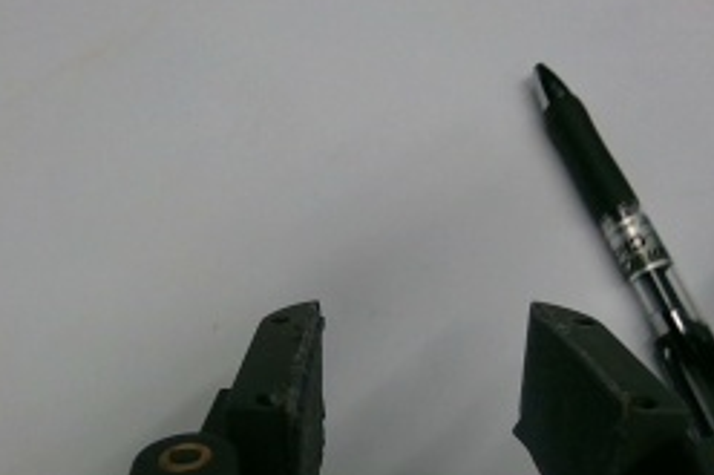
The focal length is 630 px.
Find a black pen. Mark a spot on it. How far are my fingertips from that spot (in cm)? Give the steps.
Where the fingertips would meet: at (424, 352), depth ≈ 11.4 cm
Black pen: at (703, 378), depth ≈ 15.0 cm
Forward = object depth − fingertip depth = 15.0 − 11.4 = 3.6 cm
Right of the fingertips ≈ 7.0 cm
Down from the fingertips ≈ 0.9 cm
Total distance = √(forward² + right² + down²) = √(3.6² + 7.0² + 0.9²) = 7.9 cm
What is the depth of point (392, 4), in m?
0.207
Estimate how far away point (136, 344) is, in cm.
15.6
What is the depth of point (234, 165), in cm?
17.8
